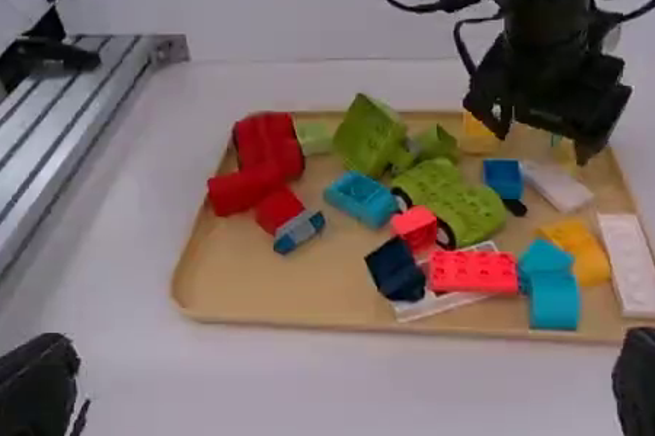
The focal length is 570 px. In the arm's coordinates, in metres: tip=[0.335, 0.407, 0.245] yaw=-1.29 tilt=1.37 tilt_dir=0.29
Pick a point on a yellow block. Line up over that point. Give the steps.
Yellow block: at (571, 234)
Going straight down, the gripper lands: below the picture
Offset right in the picture ≈ 0.165 m
Offset up in the picture ≈ 0.267 m
Picture right, in the arm's axes = (cos(yaw), sin(yaw)) = (cos(-1.29), sin(-1.29)) = (0.277, -0.961)
Picture up, in the arm's axes = (-sin(yaw), cos(yaw)) = (0.961, 0.277)
Move = offset right * picture right + offset up * picture up = 0.165 * (0.277, -0.961) + 0.267 * (0.961, 0.277) = (0.302, -0.085) m
Goal = tip + move = (0.335, 0.407) + (0.302, -0.085) = (0.637, 0.322) m
Distance to move = sqrt(0.302^2 + (-0.085)^2) = 0.314 m
Lined up to begin with (within 0.02 m)? 0.314 >= 0.02, so no
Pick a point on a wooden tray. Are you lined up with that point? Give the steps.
Wooden tray: at (229, 278)
Going straight down, the gripper lands: below the picture
Offset right in the picture ≈ -0.108 m
Offset up in the picture ≈ 0.250 m
Picture right, in the arm's axes = (cos(yaw), sin(yaw)) = (cos(-1.29), sin(-1.29)) = (0.277, -0.961)
Picture up, in the arm's axes = (-sin(yaw), cos(yaw)) = (0.961, 0.277)
Move = offset right * picture right + offset up * picture up = -0.108 * (0.277, -0.961) + 0.250 * (0.961, 0.277) = (0.210, 0.173) m
Goal = tip + move = (0.335, 0.407) + (0.210, 0.173) = (0.545, 0.580) m
Distance to move = sqrt(0.210^2 + 0.173^2) = 0.272 m
Lined up (within 0.02 m)? 0.272 >= 0.02, so no
